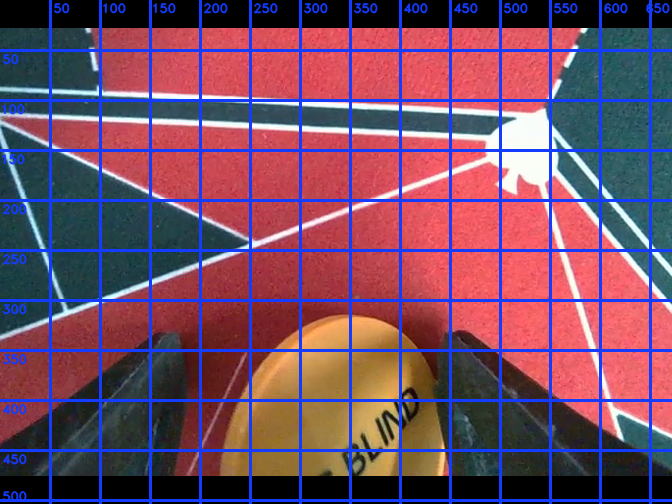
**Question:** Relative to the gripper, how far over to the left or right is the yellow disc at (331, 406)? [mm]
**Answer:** 4 mm right

